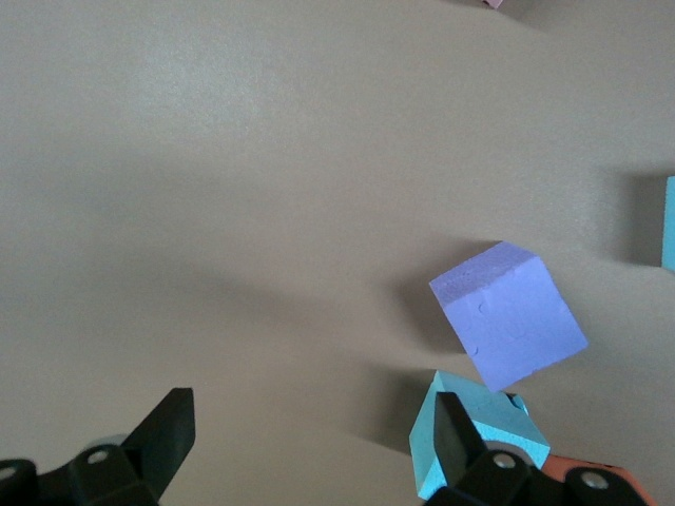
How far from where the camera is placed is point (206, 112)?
27.9cm

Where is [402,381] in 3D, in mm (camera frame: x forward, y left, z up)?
(295, -44, -89)

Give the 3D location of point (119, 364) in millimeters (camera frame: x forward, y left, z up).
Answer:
(314, 171, -83)

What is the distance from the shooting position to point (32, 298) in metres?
0.312

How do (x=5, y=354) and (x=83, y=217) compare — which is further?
(x=5, y=354)

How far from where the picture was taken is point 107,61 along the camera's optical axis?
0.279 metres

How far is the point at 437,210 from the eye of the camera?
274 mm

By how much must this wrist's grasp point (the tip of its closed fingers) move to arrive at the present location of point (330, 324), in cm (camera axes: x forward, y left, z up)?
(12.9, -0.3, 1.4)

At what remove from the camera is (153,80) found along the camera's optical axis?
278mm

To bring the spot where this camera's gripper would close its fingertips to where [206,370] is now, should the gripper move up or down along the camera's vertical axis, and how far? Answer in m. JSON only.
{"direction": "down", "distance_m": 0.023}

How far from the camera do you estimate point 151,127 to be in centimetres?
28.3

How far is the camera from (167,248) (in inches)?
11.65

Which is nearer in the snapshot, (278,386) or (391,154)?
(391,154)

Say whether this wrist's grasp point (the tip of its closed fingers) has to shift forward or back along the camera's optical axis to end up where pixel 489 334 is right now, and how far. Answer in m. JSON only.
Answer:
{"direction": "forward", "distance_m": 0.060}

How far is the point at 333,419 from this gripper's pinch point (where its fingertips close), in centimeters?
15.2

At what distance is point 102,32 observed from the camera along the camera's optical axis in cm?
27.7

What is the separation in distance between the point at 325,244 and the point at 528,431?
172mm

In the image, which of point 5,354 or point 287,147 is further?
point 5,354

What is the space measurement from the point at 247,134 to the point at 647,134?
258 millimetres

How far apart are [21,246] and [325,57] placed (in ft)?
0.869

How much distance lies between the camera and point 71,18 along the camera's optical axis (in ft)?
0.910

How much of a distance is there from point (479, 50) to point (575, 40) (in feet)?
0.191

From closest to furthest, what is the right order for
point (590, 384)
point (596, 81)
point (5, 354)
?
point (596, 81), point (590, 384), point (5, 354)

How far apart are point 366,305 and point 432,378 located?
0.072 m

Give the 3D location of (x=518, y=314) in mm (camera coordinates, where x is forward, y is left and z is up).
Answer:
(221, -96, -31)

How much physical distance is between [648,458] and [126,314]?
1.288ft

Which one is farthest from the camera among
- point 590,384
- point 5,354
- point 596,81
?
point 5,354
